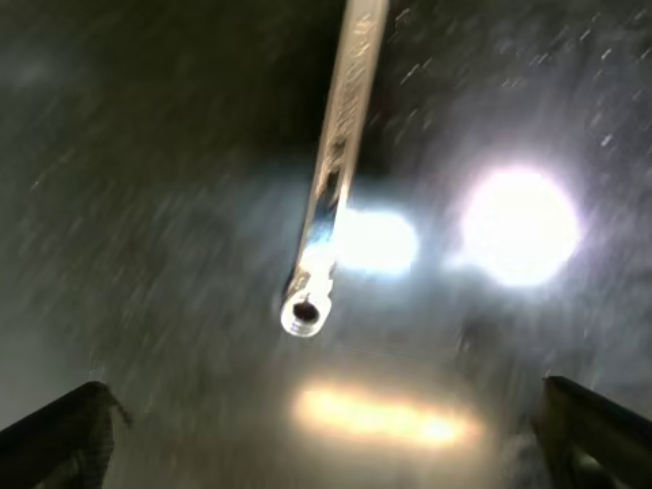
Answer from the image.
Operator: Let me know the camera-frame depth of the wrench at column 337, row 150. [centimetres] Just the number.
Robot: 16
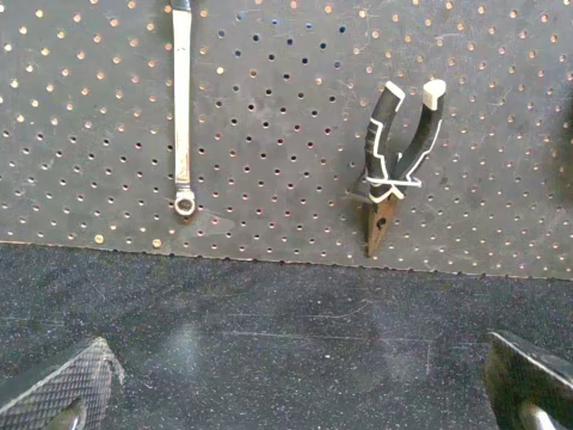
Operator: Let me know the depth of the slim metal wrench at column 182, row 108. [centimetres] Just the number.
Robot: 31
